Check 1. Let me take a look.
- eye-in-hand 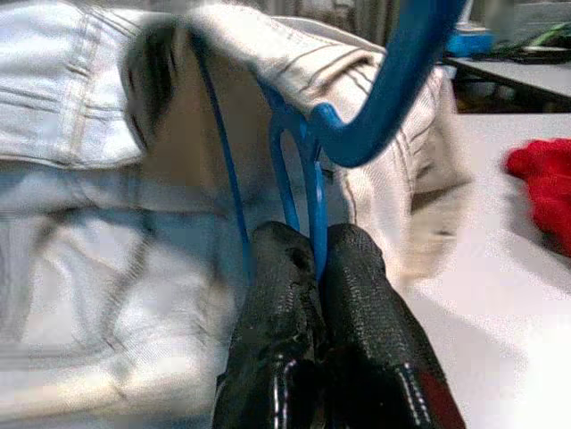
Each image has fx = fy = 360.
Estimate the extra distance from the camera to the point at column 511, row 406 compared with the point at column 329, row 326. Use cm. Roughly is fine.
14
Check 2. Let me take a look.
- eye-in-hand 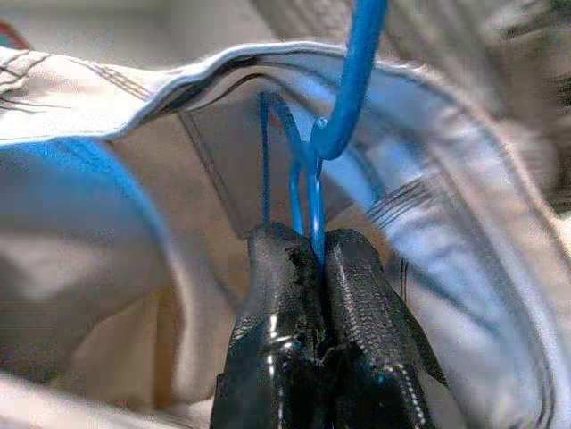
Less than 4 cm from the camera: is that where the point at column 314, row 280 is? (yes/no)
No
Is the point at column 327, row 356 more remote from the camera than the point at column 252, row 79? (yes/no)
No
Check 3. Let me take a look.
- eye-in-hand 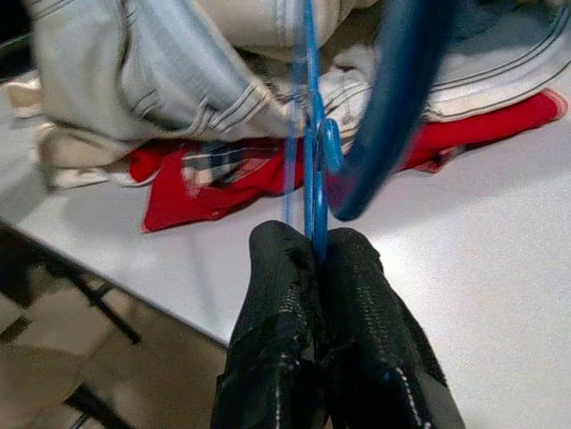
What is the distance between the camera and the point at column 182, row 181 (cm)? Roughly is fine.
25
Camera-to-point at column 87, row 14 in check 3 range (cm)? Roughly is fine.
24
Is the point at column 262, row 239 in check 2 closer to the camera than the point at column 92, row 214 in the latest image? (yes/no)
Yes
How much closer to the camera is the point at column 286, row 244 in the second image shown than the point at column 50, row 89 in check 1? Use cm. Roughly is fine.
10
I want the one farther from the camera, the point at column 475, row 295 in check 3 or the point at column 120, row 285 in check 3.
point at column 120, row 285 in check 3
